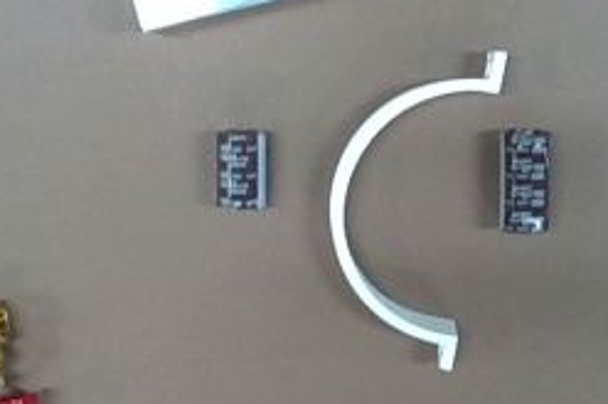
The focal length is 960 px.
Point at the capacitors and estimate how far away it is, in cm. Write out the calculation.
Position in the image: (244, 166)
Opposite edges: (242, 129), (242, 210)
Size in pixels = 210 - 129 = 81 px
Actual size ~ 4.9 cm
Depth = focal length * actual size / size in pixels = 960 * 4.9 / 81 = 58.1 cm
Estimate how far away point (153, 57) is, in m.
0.589
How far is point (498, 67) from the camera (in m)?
0.569
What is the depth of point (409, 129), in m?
0.598
